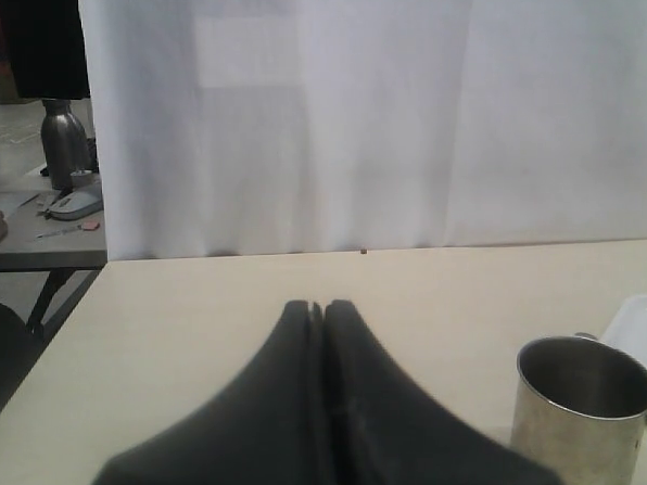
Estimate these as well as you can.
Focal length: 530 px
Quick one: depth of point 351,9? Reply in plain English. It's 586 mm away.
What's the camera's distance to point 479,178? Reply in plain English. Point 479,178 sits about 672 mm away.
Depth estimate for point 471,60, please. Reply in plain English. The depth is 614 mm.
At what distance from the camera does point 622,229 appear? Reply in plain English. Depth: 708 mm.
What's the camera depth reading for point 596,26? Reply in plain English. Its depth is about 607 mm.
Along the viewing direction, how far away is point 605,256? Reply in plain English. Estimated at 667 mm.
